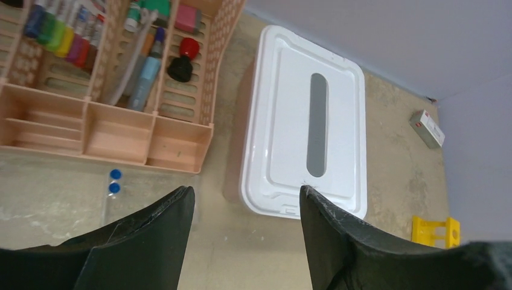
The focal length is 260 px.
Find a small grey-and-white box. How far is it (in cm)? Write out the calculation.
Position in the image: (427, 128)
Edges: (414, 112), (441, 147)
Size in pixels = √((441 - 414)² + (147 - 112)²) = 44 px
Actual size ≈ 13.0 cm
Distance = focal length × actual size / size in pixels = 260 × 13.0 / 44 = 76.8 cm
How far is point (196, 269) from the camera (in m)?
0.413
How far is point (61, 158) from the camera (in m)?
0.353
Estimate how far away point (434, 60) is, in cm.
70.1
